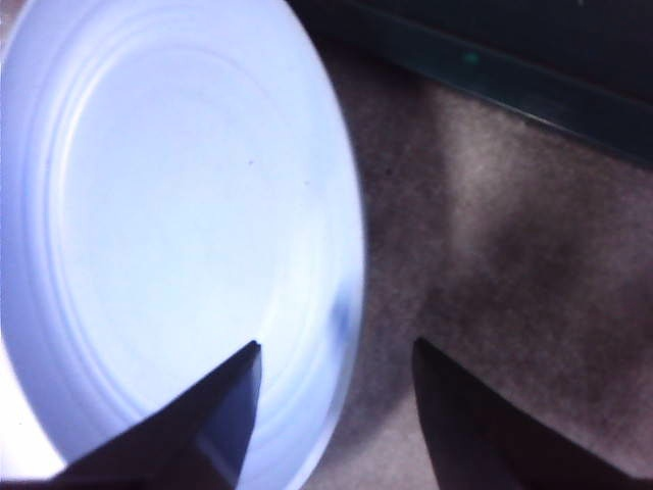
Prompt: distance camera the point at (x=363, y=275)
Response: 0.128 metres

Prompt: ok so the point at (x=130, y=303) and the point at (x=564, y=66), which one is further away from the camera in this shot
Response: The point at (x=130, y=303)

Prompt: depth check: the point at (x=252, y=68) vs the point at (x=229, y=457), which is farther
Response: The point at (x=252, y=68)

